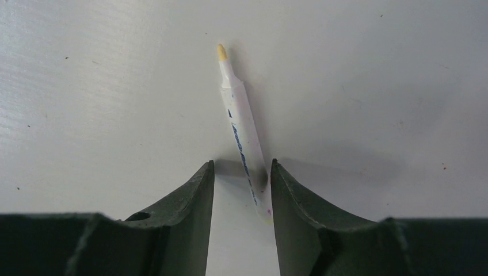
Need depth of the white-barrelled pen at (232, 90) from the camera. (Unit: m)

0.133 meters

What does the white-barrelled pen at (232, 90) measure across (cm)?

1.3 centimeters

